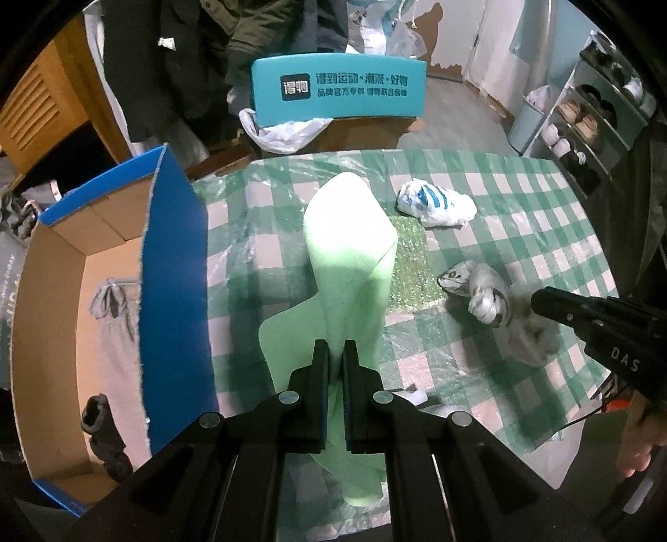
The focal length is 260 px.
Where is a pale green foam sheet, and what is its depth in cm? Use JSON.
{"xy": [350, 233], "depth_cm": 11.8}
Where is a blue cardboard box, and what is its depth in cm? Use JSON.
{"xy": [175, 250], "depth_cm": 17.0}
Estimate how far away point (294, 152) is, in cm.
46.7
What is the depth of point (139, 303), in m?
0.110
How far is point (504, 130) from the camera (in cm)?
102.3
